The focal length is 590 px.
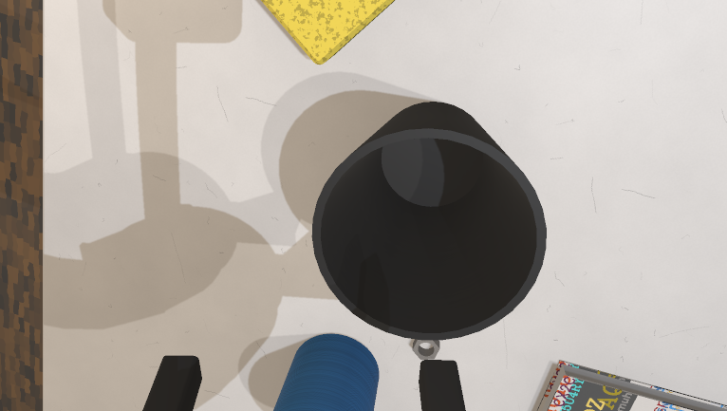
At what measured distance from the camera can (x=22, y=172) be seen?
3.869ft

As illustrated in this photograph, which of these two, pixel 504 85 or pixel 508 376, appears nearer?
pixel 504 85

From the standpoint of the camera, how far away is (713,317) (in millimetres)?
298

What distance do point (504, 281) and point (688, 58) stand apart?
133mm

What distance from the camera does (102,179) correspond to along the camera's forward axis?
0.313 meters

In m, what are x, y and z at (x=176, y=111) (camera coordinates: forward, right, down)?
(0.294, -0.094, -0.047)

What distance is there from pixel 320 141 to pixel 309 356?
114 mm

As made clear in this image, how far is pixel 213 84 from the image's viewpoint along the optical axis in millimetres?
286

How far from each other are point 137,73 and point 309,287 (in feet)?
0.461

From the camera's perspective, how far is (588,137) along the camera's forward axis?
27.3cm

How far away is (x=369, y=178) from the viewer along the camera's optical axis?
0.264 meters

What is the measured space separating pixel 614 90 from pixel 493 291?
0.116 m

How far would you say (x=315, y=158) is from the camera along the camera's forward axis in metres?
0.294

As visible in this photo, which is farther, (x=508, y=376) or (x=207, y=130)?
(x=508, y=376)

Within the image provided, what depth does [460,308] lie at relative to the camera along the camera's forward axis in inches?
8.55

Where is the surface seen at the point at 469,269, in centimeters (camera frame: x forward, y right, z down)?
(23.5, 4.2, 2.5)
